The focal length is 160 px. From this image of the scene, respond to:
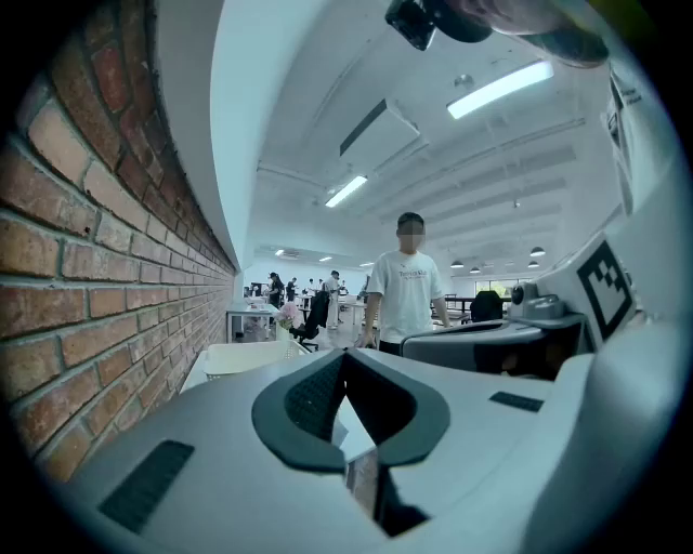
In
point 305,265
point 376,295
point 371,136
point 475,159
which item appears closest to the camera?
point 376,295

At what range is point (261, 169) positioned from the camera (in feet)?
6.45

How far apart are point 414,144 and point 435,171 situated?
1532 millimetres

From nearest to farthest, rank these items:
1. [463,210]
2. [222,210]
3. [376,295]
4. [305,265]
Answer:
1. [222,210]
2. [376,295]
3. [463,210]
4. [305,265]

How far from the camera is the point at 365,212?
14.950 feet

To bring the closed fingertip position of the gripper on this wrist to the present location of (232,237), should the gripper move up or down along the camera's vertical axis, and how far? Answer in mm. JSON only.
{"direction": "up", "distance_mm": 290}

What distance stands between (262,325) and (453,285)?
6038 millimetres

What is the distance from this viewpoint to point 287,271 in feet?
16.46

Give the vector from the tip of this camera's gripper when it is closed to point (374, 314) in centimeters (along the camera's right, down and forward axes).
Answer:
(19.4, 22.3, 92.8)

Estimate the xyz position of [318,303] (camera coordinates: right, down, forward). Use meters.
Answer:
(-0.387, 0.496, 2.532)

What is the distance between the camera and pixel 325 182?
246.9 cm

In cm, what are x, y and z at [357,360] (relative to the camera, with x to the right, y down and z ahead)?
(0.9, 5.3, 8.9)

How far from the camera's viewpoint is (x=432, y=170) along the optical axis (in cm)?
262.3

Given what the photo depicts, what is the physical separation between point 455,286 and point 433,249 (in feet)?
5.01

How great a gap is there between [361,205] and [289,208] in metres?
1.81

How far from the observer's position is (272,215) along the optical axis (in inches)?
133.95

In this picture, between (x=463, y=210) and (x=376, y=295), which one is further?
(x=463, y=210)

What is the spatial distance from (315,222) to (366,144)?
8.482 feet

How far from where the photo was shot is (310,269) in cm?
511.0

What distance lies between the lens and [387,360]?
8.6 cm

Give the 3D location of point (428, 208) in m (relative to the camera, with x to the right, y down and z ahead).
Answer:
(2.269, -1.716, 3.902)

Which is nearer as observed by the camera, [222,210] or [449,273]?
[222,210]

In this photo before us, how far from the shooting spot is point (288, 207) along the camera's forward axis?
3575 millimetres

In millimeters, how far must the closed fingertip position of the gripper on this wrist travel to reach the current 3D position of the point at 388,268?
985

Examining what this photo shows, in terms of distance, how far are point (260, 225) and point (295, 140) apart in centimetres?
198.2

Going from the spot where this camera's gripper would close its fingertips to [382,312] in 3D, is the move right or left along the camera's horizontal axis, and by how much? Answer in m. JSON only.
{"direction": "right", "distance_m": 0.255}

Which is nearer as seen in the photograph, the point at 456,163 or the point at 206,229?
the point at 206,229
